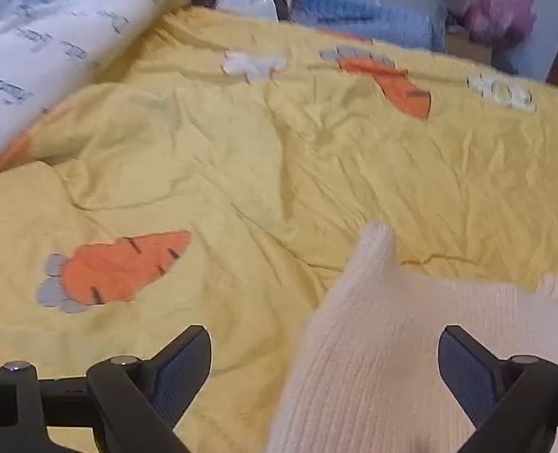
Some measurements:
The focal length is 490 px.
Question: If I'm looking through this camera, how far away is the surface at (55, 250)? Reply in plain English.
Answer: The camera is 10.4 in from the surface at (55, 250).

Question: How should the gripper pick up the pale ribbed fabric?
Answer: Pinch a raised fold gently and lift slowly so the fabric doesn't snag or stretch.

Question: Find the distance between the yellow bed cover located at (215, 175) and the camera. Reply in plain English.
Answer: Somewhere near 13.0 in.

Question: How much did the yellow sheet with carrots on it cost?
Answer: I can't tell what the sheet cost from a photo.

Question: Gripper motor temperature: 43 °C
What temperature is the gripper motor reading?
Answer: The gripper motor is reading 43 °C.

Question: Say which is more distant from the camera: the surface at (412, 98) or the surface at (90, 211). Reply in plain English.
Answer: The surface at (412, 98) lies farther out.

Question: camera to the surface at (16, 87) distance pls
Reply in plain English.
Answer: Estimated at 12.5 in.

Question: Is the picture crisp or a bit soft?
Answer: A bit soft

